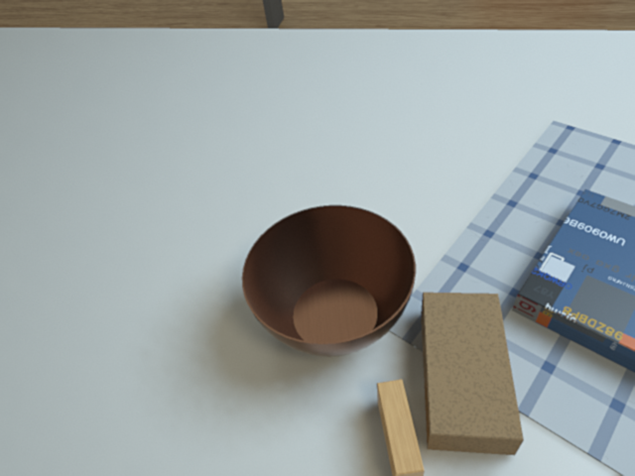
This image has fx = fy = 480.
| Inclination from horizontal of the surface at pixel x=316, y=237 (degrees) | 67 |
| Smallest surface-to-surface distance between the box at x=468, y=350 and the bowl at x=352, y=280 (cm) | 1.5 |
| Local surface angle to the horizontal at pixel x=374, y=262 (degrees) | 60 |
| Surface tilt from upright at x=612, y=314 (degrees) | 90 |
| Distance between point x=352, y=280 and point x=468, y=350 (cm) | 12.6 |
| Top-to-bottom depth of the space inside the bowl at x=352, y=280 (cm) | 6.6 |
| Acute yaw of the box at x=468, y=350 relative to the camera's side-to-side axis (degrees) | 84 |
